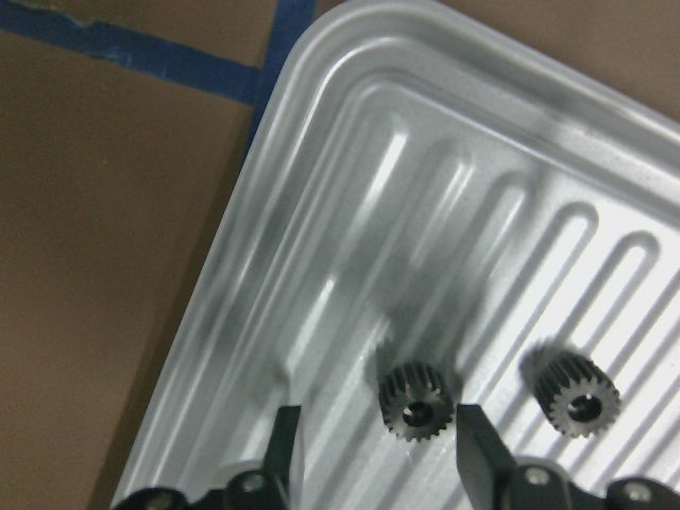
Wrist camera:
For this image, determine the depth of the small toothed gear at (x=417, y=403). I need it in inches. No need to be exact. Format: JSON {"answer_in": 6}
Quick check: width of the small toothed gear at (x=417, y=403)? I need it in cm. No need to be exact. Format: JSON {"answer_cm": 2}
